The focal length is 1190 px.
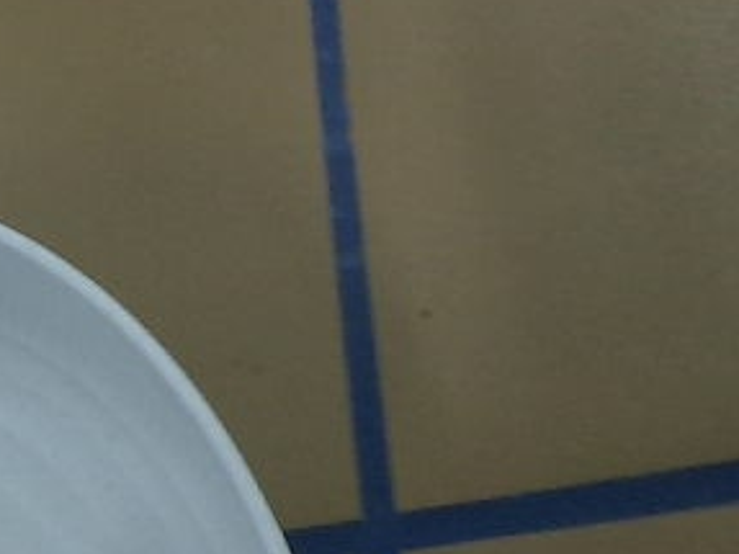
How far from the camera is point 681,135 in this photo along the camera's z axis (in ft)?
1.05

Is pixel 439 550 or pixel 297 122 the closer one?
pixel 439 550

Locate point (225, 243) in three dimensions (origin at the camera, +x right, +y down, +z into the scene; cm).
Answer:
(-4.4, -1.0, 36.4)

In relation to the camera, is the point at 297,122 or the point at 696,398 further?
the point at 297,122

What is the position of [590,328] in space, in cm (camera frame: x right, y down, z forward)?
(5.6, 1.3, 31.4)

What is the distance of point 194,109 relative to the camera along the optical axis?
0.38 meters

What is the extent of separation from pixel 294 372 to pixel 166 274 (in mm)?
57

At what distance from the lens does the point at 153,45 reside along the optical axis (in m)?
0.40

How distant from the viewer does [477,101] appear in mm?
345

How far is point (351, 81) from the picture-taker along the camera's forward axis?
363 mm

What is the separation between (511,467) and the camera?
0.31 meters

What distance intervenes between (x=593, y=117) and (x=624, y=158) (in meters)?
0.01

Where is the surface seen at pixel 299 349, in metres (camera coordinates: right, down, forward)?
(-0.020, 0.021, 0.344)

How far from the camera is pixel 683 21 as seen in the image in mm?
328

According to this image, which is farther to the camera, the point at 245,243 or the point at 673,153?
the point at 245,243

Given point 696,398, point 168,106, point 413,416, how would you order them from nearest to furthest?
point 696,398, point 413,416, point 168,106

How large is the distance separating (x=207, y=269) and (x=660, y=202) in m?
0.14

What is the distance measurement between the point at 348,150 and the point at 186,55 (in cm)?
7.4

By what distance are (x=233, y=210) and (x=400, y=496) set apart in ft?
0.34

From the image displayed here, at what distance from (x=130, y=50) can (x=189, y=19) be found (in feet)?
0.08

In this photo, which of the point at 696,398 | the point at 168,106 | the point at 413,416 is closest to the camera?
the point at 696,398

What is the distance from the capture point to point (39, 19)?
42.4 cm

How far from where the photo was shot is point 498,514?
0.31 metres
